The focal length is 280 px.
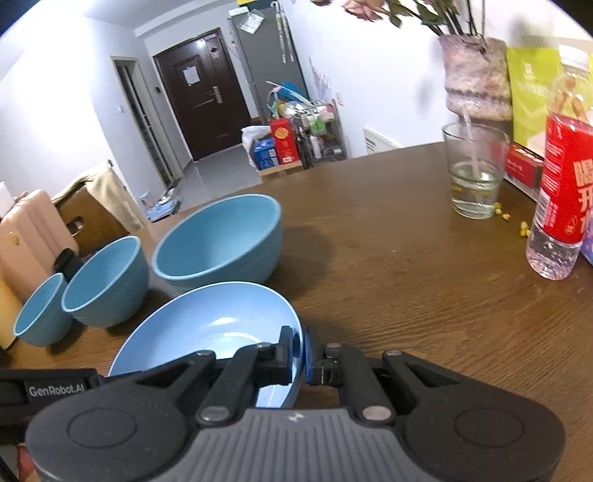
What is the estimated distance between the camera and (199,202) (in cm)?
270.1

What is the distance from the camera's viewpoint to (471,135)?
0.855 ft

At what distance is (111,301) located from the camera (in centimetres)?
26.7

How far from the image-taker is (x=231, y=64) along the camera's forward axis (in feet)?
11.210

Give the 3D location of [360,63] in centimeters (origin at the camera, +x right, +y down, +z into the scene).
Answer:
(27.5, -89.6, 93.7)

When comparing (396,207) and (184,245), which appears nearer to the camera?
(184,245)

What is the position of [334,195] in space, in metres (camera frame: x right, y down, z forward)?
(0.057, -0.114, 0.420)

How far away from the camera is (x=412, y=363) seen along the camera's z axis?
8.0 centimetres

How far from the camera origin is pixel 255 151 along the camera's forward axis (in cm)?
172.0

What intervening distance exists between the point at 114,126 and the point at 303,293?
10.054 feet

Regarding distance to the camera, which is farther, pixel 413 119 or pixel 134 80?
pixel 134 80

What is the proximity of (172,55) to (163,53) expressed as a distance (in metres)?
0.178

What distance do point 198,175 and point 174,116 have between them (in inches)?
56.48

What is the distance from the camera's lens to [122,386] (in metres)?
0.058

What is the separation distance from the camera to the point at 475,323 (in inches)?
7.68

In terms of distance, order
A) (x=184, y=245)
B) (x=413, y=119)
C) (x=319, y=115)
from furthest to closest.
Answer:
1. (x=319, y=115)
2. (x=413, y=119)
3. (x=184, y=245)

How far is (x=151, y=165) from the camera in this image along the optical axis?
2.946 metres

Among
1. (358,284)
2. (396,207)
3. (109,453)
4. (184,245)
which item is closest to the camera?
(109,453)

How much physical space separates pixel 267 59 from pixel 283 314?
293.2cm

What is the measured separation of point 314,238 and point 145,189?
3033 millimetres

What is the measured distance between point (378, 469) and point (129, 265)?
1.070ft

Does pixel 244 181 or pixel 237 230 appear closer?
pixel 237 230

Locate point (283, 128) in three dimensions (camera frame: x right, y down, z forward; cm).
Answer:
(-9.0, -88.6, 158.7)
